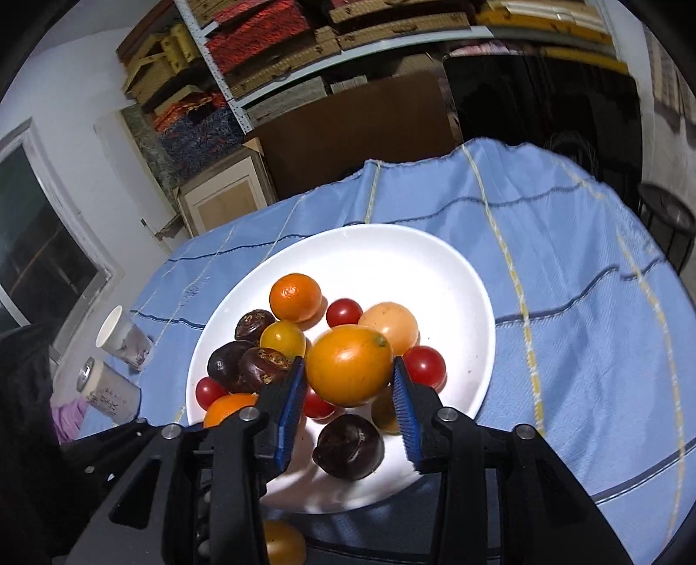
From the camera, how far is the white plate at 453,278? Reply in plain English.
19.5 centimeters, roughly.
Guess how far the yellow-orange fruit at 348,365 is from the lens. Reply in plain English.
Around 10.4 centimeters.
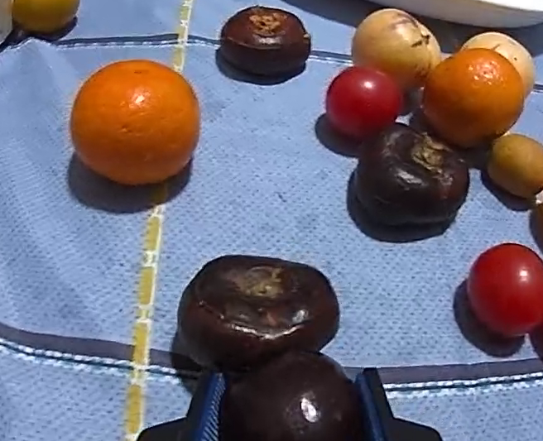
From the camera, how far is the dark round fruit at 291,419? Reply in plain English.
10.1 centimeters, roughly.
Guess how far point 355,434 is from the lens. Reply in plain English.
Around 10.7 centimeters.
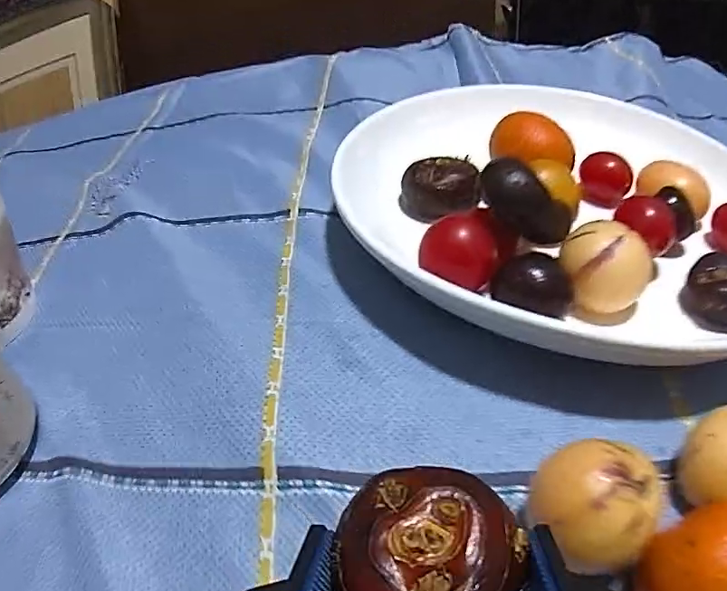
From the camera, how far is the round table at 163,397? Reply in plain English.
21.1 centimeters, roughly.
Guess how far the white oval plate at 381,142 is from the lens. Reply in plain English.
Around 30.7 centimeters.
